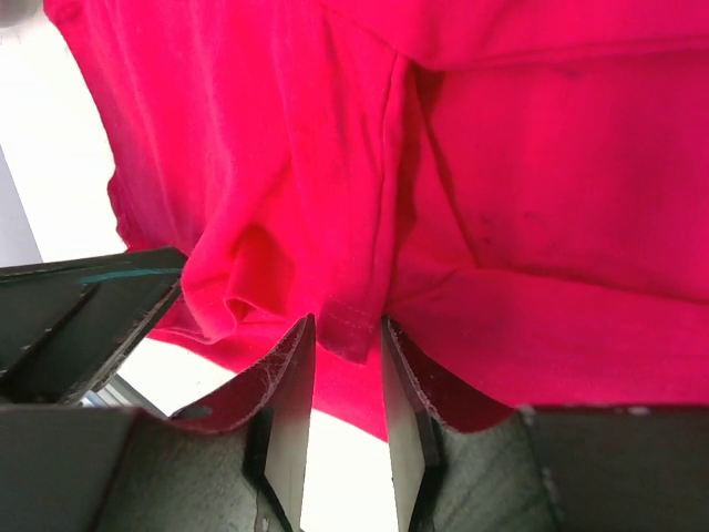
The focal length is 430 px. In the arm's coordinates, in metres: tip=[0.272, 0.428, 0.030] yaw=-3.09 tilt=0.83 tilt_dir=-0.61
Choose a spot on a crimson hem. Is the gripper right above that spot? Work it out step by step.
Crimson hem: pixel (352, 321)
Going straight down, the gripper lands at: (346, 327)
Error right in the picture ≈ 0.004 m
Error up in the picture ≈ 0.005 m
Picture right, in the arm's axes = (cos(yaw), sin(yaw)) = (cos(-3.09), sin(-3.09)) = (-0.999, -0.052)
Picture up, in the arm's axes = (-sin(yaw), cos(yaw)) = (0.052, -0.999)
Move = error right × picture right + error up × picture up = 0.004 × (-0.999, -0.052) + 0.005 × (0.052, -0.999) = (-0.004, -0.005) m
Goal = tip + move = (0.272, 0.428) + (-0.004, -0.005) = (0.268, 0.423) m
Length of the move = √((-0.004)² + (-0.005)²) = 0.006 m
Lined up (within 0.02 m)? 0.006 < 0.02, so yes
